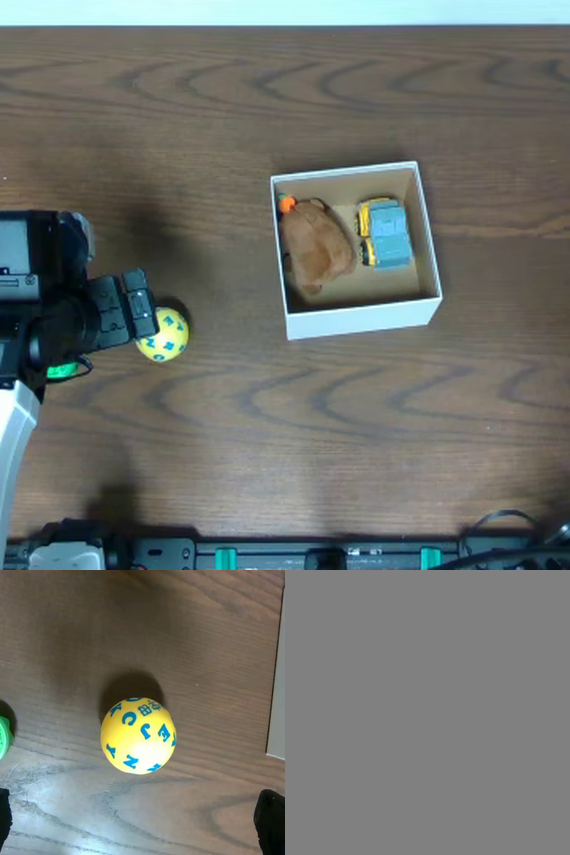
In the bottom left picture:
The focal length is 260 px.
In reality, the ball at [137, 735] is 6.2 centimetres wide.
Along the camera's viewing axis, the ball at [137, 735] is 19.6 centimetres out.
